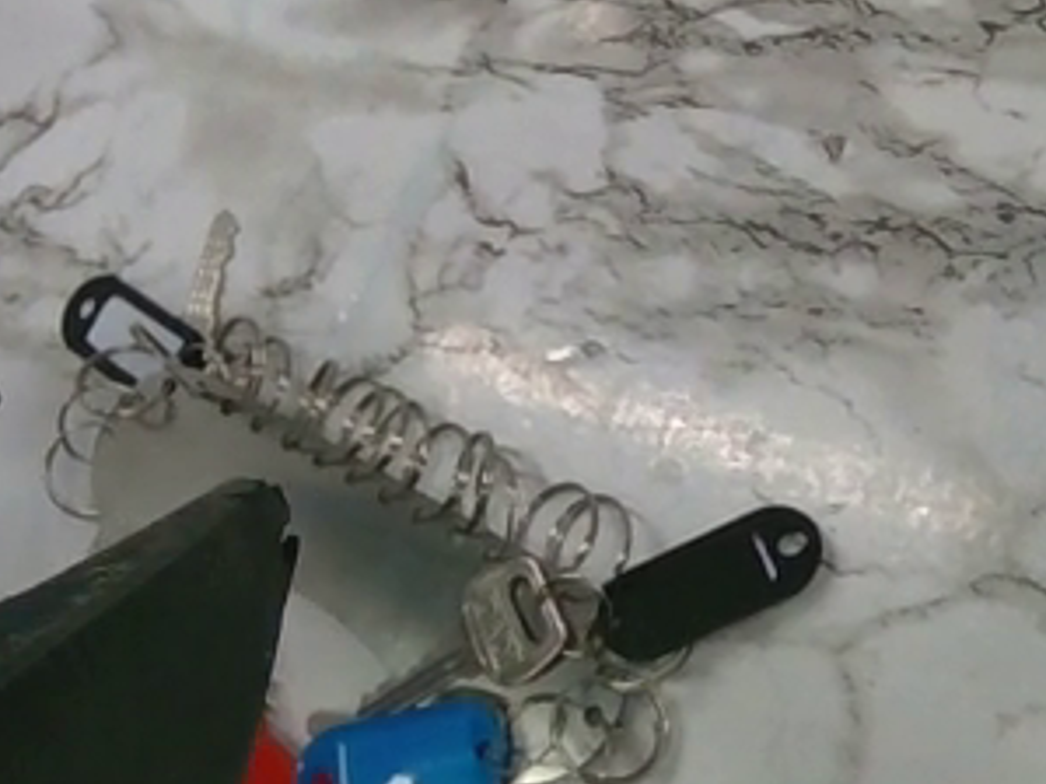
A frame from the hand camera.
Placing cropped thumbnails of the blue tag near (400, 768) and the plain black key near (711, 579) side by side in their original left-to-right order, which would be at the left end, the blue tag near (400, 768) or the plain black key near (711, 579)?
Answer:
the blue tag
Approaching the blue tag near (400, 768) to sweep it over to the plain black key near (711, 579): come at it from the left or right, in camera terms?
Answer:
left
